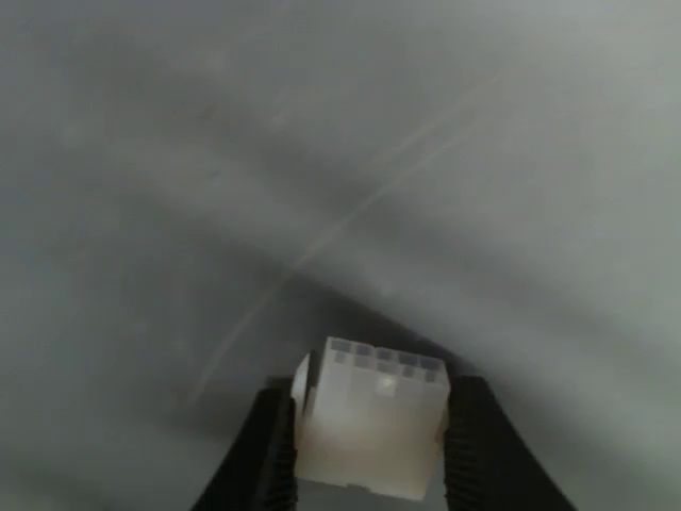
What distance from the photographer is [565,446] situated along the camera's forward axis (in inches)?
5.16

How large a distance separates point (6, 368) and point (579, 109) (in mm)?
118

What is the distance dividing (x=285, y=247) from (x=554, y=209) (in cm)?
4.7

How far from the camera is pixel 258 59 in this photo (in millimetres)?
103

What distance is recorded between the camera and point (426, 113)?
0.343 feet

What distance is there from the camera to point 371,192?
111 mm

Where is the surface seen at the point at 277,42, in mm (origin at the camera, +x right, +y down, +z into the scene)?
(-10, -33, 101)

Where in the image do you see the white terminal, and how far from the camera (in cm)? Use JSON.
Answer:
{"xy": [369, 418], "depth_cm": 11.5}

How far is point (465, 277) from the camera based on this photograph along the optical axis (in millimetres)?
117

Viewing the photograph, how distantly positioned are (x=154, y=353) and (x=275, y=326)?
0.025 metres

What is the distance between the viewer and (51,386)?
5.23 inches

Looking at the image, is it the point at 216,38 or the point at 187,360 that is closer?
the point at 216,38

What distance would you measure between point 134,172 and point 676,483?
12.3 cm

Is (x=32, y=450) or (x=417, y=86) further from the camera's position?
(x=32, y=450)

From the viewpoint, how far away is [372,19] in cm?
9.9

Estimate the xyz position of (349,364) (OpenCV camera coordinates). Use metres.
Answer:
(0.001, 0.019, 0.113)

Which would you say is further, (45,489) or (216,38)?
(45,489)

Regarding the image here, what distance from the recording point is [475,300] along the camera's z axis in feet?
0.389
